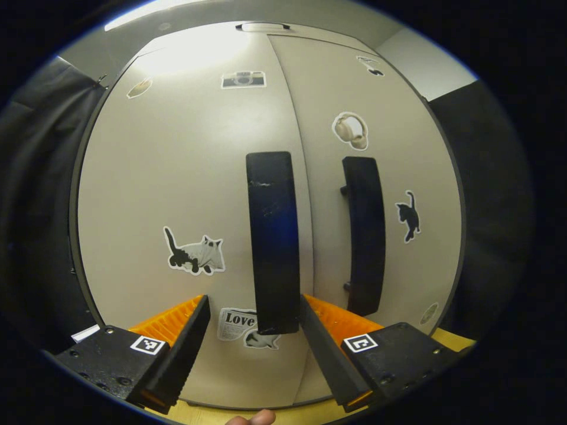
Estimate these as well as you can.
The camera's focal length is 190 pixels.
How far does the spot at <133, 103> lie from the point of view of this shot? Answer in a sentence.
The photo places the spot at <133, 103> at a depth of 5.3 inches.

Is the spot at <194, 239> more remote from the camera than the spot at <325, 190>? Return a boolean.
False

Checking: how far is the spot at <104, 231> from my camera right now? Answer in a sentence.
Measured from the camera, the spot at <104, 231> is 4.7 inches away.

So how far away from us is the spot at <268, 320> in this picture? Answer in a sentence.
The spot at <268, 320> lies at roughly 4.3 inches from the camera.

I'm wondering how far the spot at <268, 320> is from the spot at <158, 122>. Answer in a sentence.
The actual distance between the spot at <158, 122> and the spot at <268, 320> is close to 8.8 inches.

Say the depth of the spot at <158, 122>. Answer in a sentence.
Seen from the camera, the spot at <158, 122> lies at a depth of 5.5 inches.

what is distance of the spot at <305, 147> to the camera
Answer in a sentence.
The spot at <305, 147> has a depth from the camera of 6.3 inches.

Kindly provide the distance between the spot at <104, 231> and the spot at <325, 190>. Answer in a sentence.
The real-world distance between the spot at <104, 231> and the spot at <325, 190> is approximately 8.4 inches.

